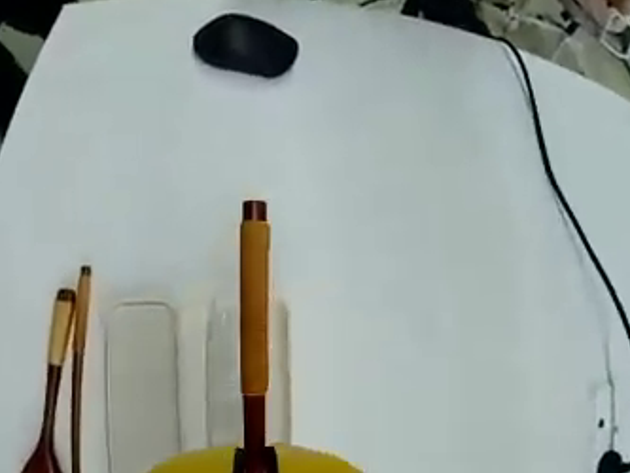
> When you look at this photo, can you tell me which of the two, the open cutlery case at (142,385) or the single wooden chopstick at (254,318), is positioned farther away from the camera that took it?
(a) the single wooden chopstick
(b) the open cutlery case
b
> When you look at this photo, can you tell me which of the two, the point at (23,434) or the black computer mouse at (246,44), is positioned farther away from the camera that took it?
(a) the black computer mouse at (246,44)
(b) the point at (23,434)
a
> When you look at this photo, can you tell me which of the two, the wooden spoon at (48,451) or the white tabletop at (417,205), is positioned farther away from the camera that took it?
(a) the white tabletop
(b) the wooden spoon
a
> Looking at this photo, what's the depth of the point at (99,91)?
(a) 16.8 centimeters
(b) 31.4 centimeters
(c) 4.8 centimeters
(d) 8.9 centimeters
b
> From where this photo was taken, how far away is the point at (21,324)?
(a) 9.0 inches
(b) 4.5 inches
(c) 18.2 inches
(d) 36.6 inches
a
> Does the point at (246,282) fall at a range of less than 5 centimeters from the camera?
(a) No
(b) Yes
a
